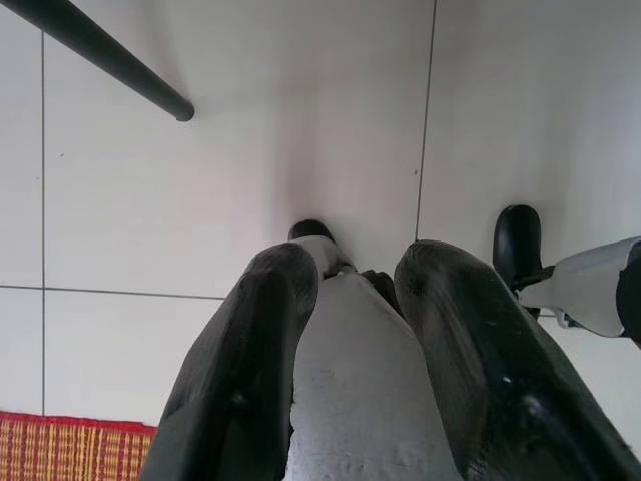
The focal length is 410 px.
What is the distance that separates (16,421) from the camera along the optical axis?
2.360 ft

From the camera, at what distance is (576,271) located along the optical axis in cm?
44.9

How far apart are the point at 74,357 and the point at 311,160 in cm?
51.4

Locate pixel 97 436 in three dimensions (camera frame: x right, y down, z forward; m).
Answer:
(-0.399, 0.347, 0.720)

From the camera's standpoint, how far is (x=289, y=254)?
0.287 feet

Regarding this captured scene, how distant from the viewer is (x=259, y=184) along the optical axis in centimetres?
64.1

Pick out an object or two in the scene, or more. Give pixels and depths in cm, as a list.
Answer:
- black table leg [95, 52]: 36.9 cm

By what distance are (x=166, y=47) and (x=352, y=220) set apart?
1.275 feet

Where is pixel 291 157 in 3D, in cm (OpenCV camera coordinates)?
(-4.9, -12.7, 63.8)

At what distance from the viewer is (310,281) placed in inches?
3.74

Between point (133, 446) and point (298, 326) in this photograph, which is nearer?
point (298, 326)

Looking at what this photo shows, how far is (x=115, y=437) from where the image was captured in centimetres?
72.0

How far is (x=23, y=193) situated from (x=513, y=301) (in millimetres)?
771

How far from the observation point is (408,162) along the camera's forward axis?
643mm

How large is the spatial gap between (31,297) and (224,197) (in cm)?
37.0

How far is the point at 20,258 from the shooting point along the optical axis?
662mm

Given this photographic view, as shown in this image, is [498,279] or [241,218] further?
[241,218]
